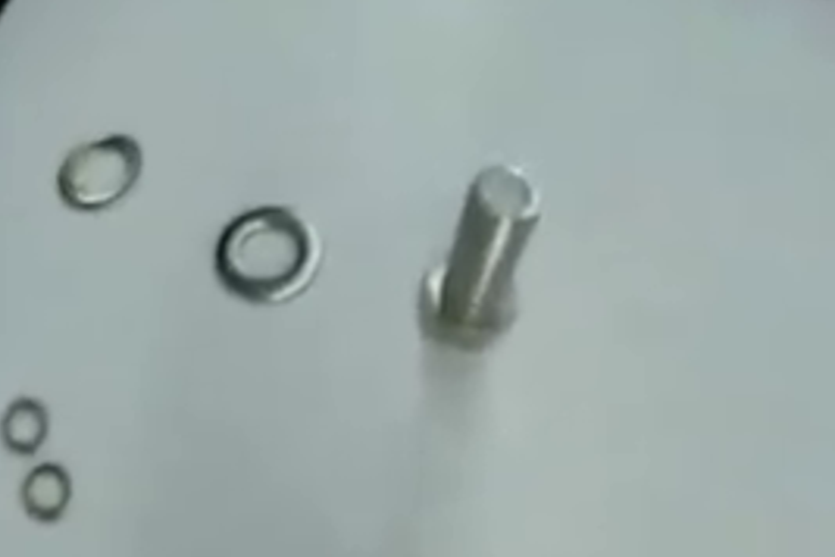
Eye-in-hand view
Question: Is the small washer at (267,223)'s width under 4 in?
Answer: yes

